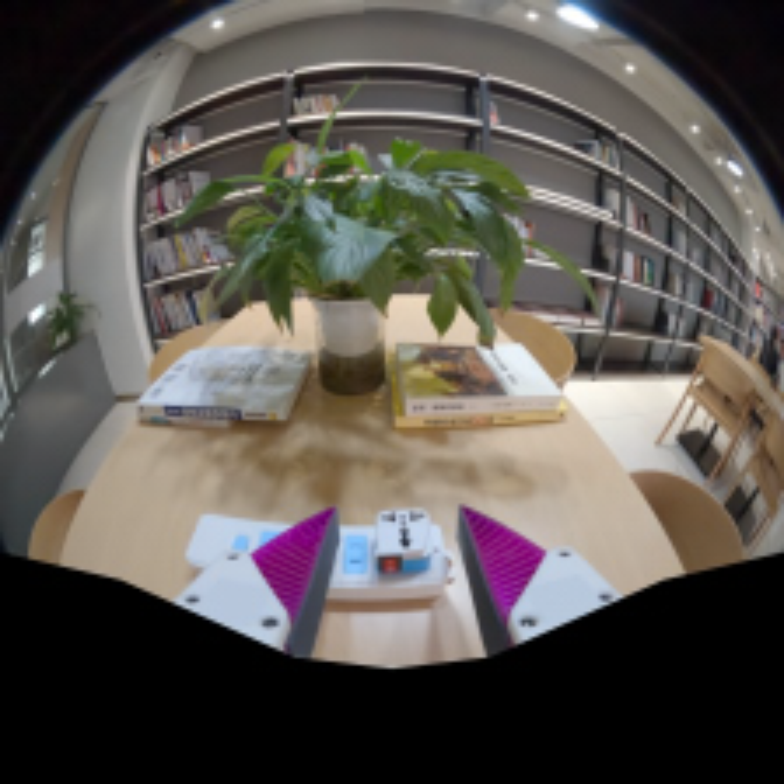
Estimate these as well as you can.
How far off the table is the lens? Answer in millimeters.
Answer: approx. 226 mm
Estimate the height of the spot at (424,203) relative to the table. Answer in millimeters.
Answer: approx. 239 mm
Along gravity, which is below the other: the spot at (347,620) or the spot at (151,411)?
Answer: the spot at (347,620)
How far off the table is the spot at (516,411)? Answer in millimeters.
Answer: approx. 19 mm
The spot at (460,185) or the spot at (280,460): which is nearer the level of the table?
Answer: the spot at (280,460)
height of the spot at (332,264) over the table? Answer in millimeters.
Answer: approx. 197 mm
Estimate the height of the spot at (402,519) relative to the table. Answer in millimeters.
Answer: approx. 59 mm
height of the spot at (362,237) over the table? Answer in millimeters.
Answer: approx. 213 mm
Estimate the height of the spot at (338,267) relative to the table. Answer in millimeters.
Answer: approx. 195 mm
